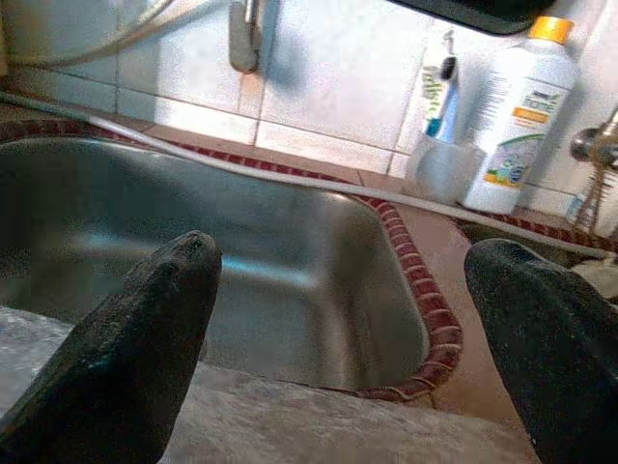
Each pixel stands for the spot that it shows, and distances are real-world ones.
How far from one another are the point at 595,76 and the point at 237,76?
460mm

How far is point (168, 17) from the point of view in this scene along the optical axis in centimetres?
47.2

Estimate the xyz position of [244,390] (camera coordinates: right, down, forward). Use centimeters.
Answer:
(-2.3, 6.1, 14.4)

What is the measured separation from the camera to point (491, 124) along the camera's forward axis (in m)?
0.460

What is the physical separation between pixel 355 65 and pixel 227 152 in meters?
0.198

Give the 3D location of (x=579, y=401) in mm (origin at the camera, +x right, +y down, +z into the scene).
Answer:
(45, 29, 64)

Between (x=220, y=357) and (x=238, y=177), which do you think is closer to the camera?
(x=220, y=357)

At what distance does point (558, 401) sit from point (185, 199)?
0.452 meters

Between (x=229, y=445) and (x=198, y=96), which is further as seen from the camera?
(x=198, y=96)

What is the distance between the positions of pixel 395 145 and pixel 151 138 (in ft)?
1.038

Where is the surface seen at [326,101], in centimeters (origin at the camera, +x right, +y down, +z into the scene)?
(2.5, -16.7, 51.5)

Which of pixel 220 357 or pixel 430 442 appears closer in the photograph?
pixel 430 442

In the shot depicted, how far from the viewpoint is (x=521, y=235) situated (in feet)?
1.505

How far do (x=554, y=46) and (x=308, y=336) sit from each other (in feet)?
1.380

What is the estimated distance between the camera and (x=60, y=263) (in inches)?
17.55

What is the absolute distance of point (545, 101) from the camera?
439 mm

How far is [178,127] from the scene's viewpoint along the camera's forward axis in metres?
0.527

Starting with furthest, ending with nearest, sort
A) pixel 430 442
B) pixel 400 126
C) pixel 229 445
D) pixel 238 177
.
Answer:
pixel 400 126 > pixel 238 177 > pixel 430 442 > pixel 229 445

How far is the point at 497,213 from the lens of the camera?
49.5 cm

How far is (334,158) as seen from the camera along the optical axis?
544 millimetres

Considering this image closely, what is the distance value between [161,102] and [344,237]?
301mm

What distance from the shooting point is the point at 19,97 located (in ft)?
1.465

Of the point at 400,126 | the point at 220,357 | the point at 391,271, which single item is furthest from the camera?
the point at 400,126
